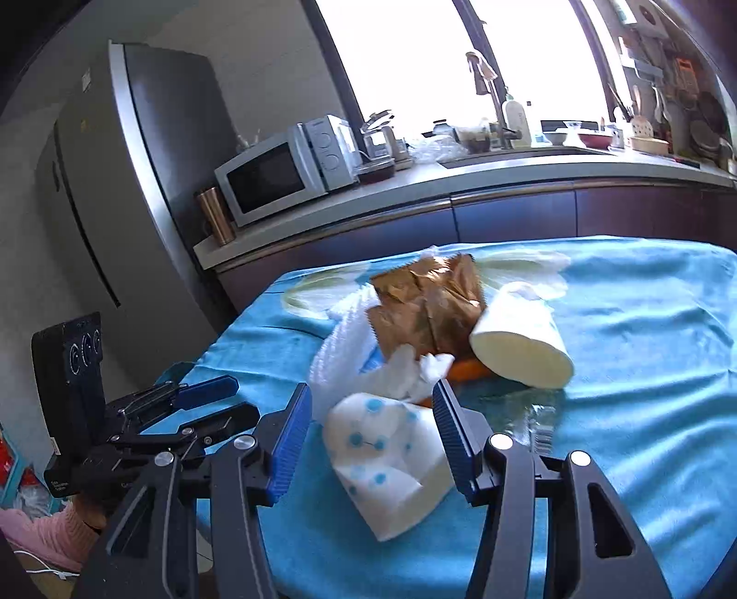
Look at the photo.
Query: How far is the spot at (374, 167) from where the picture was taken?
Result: roughly 79.5 cm
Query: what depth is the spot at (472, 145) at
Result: roughly 87.7 cm
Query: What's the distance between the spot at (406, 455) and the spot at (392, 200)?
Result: roughly 59.6 cm
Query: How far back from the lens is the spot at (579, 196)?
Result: roughly 52.6 cm
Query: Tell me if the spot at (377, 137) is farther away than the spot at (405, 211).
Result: yes
